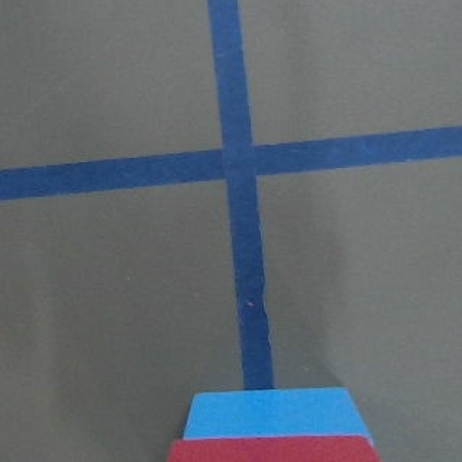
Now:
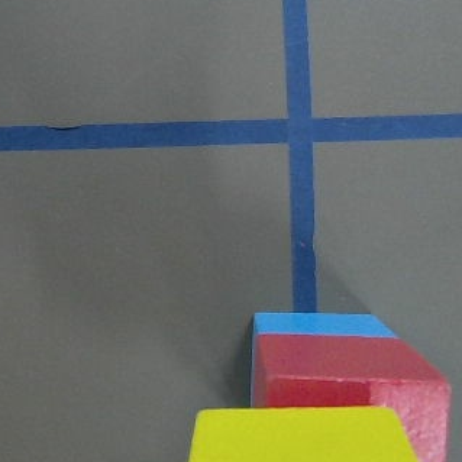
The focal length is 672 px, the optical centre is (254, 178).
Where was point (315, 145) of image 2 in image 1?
[259, 179]
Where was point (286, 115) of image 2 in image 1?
[220, 144]
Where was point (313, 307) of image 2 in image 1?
[269, 382]
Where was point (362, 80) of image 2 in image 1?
[314, 94]
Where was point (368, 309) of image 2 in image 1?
[338, 379]
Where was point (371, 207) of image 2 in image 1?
[335, 253]
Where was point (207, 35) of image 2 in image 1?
[117, 51]
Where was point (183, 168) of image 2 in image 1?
[96, 218]
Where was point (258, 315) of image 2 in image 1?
[198, 397]
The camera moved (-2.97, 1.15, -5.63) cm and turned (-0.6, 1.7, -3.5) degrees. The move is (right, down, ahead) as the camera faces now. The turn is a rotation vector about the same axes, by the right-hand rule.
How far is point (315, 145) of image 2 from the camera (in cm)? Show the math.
In image 1: (259, 179)
Lens distortion: small
Corrected for the turn = (259, 179) rotated by (0.6, -1.7, 3.5) degrees = (239, 172)
Shift in x = 239 − 315 = -76 px
Pixels from centre = 239 − 254 = -15 px
Depth = (focal length × move right − pixels from centre × move ahead) / shift = (672 × (-2.97) − (-15) × (-5.63)) / (-76) = (-1995.84 − 84.45) / (-76) = -2080.29 / (-76) = 27.4 cm
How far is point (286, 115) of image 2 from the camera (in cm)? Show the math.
In image 1: (220, 144)
Lens distortion: small
Corrected for the turn = (220, 144) rotated by (0.6, -1.7, 3.5) degrees = (202, 134)
Shift in x = 202 − 286 = -84 px
Pixels from centre = 202 − 254 = -52 px
Depth = (focal length × move right − pixels from centre × move ahead) / shift = (672 × (-2.97) − (-52) × (-5.63)) / (-84) = (-1995.84 − 292.76) / (-84) = -2288.6 / (-84) = 27.2 cm
